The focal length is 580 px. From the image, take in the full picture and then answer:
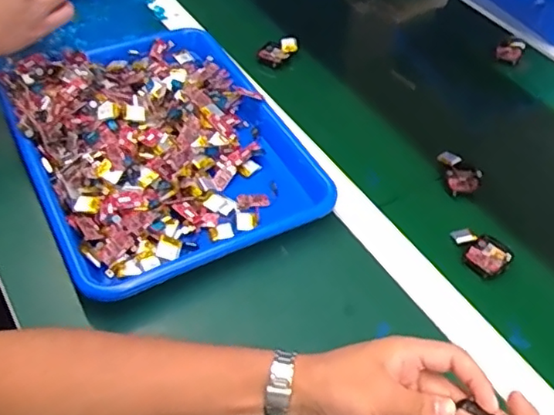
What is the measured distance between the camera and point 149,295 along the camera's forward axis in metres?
0.484

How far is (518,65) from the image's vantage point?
2.491 ft

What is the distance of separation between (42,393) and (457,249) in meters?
0.375

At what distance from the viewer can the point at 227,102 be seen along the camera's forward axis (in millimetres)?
625

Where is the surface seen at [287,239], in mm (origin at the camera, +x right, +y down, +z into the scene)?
(10, 30, 544)

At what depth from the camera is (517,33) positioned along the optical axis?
2.578 ft

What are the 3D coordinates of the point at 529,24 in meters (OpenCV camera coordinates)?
(0.346, -0.251, 0.791)

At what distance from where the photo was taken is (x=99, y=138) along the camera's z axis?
1.817ft

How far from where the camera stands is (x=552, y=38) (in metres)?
0.799

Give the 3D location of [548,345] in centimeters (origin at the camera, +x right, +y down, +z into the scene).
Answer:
(23.5, 12.0, 49.9)

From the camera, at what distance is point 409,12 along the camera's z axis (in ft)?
3.884

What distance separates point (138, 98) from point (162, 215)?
15.2cm

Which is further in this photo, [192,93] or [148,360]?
[192,93]

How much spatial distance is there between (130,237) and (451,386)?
0.283 metres

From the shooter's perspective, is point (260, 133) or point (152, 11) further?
point (152, 11)

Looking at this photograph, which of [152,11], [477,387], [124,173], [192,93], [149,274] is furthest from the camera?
[152,11]

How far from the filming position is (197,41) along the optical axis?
70.2cm

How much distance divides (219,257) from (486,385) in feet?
0.770

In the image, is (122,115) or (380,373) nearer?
(380,373)

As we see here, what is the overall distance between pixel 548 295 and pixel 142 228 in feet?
1.191

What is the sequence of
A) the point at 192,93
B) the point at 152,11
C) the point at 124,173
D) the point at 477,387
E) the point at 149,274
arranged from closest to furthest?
the point at 477,387, the point at 149,274, the point at 124,173, the point at 192,93, the point at 152,11

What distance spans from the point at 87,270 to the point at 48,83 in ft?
0.794

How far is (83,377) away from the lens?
0.382 meters
